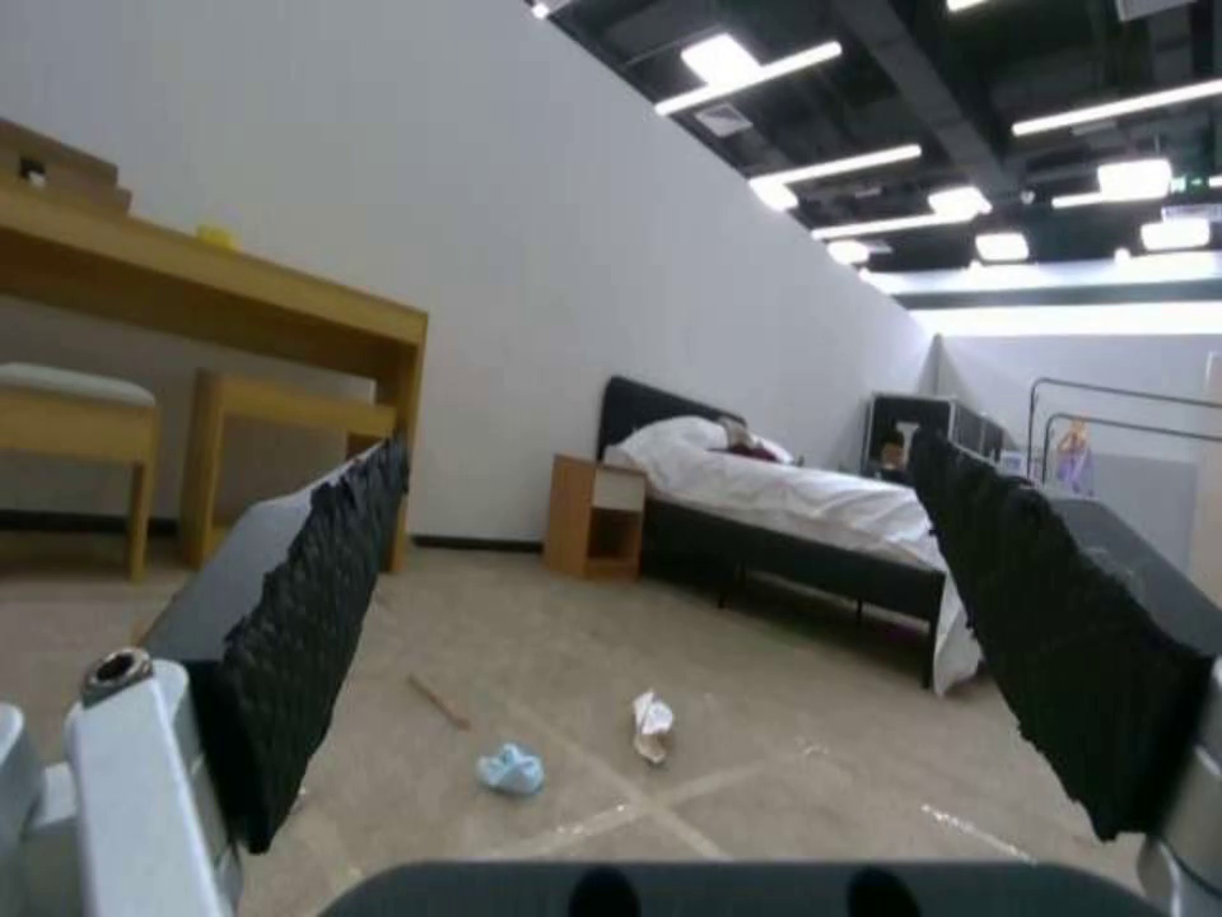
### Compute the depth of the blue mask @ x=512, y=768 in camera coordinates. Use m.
Approx. 1.07 m

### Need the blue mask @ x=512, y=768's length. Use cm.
Approx. 12 cm

